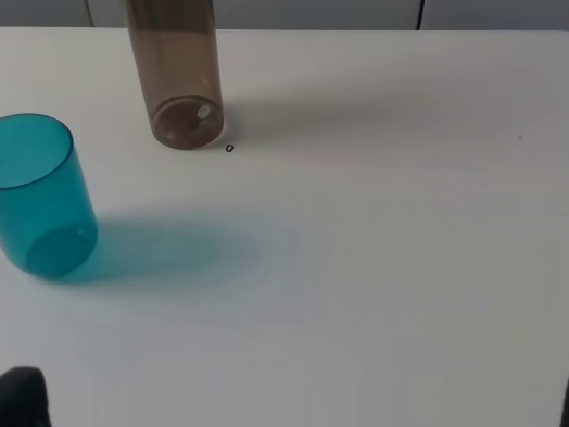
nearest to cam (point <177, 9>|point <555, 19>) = Point <177, 9>
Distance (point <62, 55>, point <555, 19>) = 53.1cm
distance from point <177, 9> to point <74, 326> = 21.7cm
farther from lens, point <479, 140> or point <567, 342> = Point <479, 140>
